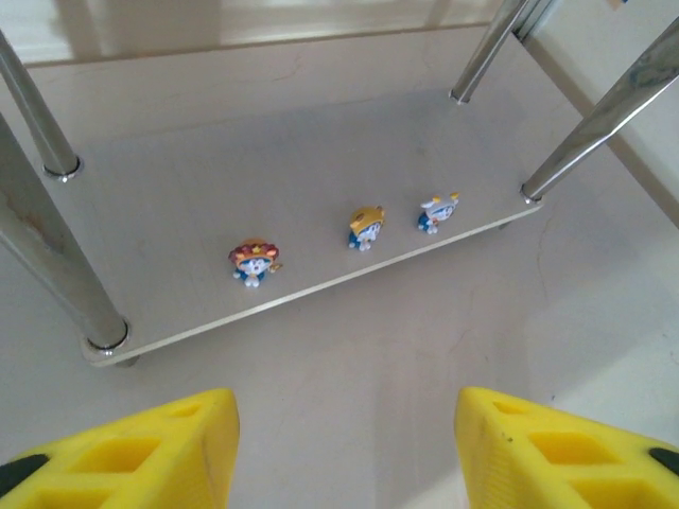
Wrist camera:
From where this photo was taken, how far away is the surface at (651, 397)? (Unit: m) 0.485 metres
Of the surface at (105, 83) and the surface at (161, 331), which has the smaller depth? the surface at (161, 331)
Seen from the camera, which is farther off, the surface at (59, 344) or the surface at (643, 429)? the surface at (643, 429)
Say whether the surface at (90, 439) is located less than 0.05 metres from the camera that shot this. nope
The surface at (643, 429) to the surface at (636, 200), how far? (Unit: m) 0.361 metres
